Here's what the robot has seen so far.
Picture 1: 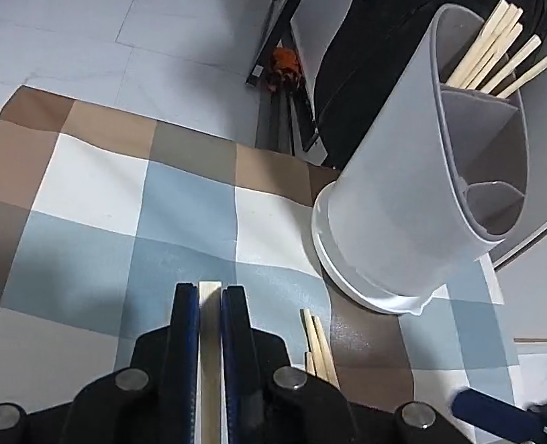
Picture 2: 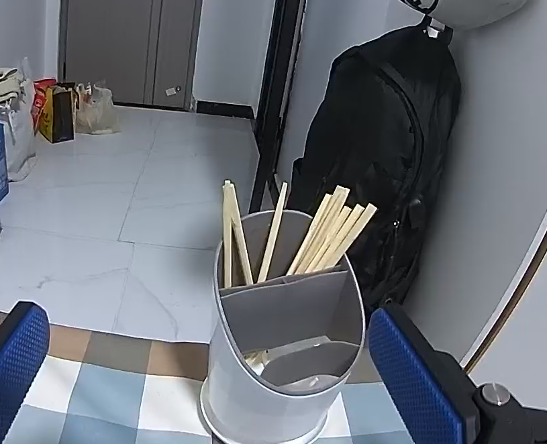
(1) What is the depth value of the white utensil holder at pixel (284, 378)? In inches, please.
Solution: 10.6 in
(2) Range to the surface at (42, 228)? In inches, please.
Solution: 45.0 in
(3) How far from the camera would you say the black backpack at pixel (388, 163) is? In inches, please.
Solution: 17.8 in
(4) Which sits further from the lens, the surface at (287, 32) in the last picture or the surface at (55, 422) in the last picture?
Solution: the surface at (287, 32) in the last picture
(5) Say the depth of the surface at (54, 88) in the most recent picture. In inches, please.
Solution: 63.2 in
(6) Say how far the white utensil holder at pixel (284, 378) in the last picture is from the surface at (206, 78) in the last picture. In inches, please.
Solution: 92.1 in
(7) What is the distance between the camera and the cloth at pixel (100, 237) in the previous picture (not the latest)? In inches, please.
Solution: 8.5 in
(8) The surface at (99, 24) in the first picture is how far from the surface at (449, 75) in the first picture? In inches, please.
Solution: 42.1 in
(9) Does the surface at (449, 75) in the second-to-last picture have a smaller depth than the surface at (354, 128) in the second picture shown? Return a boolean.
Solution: true
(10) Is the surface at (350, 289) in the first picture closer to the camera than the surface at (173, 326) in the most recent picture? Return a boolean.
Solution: true
